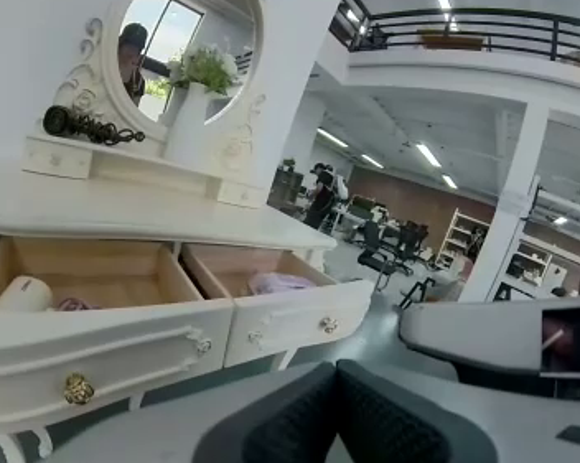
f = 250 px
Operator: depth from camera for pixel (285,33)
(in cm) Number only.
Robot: 83.1
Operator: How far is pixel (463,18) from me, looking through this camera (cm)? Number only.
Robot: 213.9
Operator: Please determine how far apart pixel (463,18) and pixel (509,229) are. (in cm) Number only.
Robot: 285.4
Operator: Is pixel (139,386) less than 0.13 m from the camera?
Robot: no
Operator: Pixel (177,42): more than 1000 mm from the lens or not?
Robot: no
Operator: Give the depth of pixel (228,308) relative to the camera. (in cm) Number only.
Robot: 32.9
